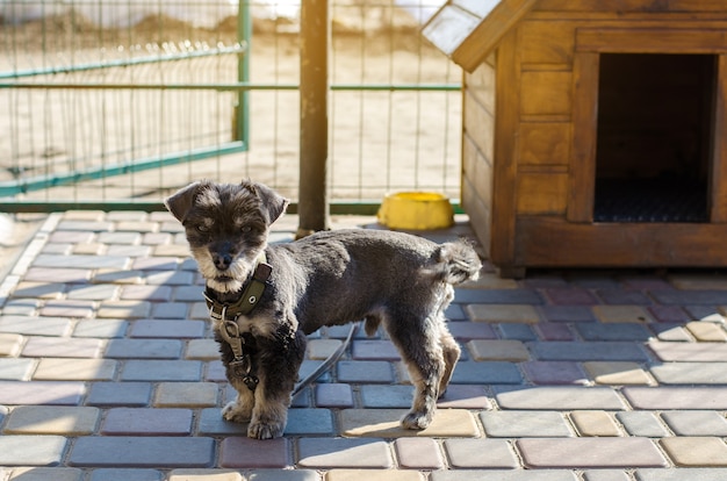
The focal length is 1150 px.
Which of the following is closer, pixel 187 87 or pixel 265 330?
pixel 265 330

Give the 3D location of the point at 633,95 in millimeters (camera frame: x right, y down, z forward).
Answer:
(2029, -1086, 8625)

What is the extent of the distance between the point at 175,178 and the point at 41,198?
113 cm

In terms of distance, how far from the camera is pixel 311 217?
7.27 meters

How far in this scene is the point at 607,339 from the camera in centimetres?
582

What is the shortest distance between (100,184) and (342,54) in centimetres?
689

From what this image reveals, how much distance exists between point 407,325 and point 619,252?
2.46 m

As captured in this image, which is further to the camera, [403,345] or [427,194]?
[427,194]

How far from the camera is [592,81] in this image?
21.4ft

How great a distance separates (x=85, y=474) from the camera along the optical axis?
13.9ft

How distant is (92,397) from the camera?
496 cm

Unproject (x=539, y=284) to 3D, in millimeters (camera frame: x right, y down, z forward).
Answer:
(1029, 255, 6715)

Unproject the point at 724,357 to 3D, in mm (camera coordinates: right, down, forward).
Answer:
(1752, 567, 5578)

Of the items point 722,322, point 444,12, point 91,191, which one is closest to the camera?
point 722,322

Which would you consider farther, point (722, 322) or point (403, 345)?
point (722, 322)

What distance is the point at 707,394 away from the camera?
5109mm

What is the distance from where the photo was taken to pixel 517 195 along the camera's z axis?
6660mm

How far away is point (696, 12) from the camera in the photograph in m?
6.48

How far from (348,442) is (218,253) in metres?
0.99

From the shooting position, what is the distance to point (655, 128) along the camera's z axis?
862 cm

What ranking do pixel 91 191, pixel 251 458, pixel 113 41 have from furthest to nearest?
pixel 113 41 → pixel 91 191 → pixel 251 458

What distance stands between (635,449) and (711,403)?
0.67 m

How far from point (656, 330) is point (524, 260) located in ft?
3.39
